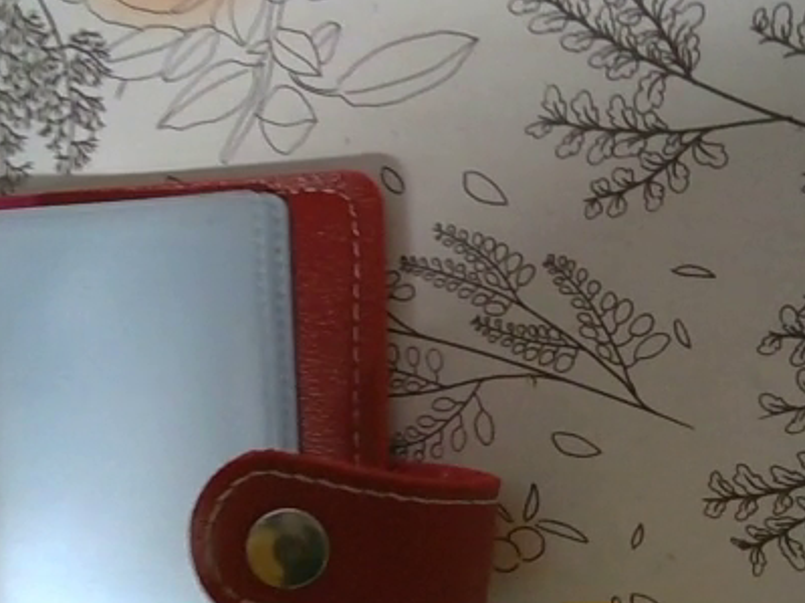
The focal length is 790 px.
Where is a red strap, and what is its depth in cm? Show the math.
Position in the image: (408, 529)
Edge pixels: (193, 537), (490, 562)
Span in the image = √((490 - 193)² + (562 - 537)²) = 298 px
Physical span ≈ 3.7 cm
Depth = focal length · physical span / span in the image = 790 · 3.7 / 298 = 9.8 cm
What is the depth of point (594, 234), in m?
0.104
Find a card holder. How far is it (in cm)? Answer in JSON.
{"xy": [130, 372], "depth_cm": 12.0}
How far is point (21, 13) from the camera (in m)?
0.130
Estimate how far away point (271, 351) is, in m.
0.112
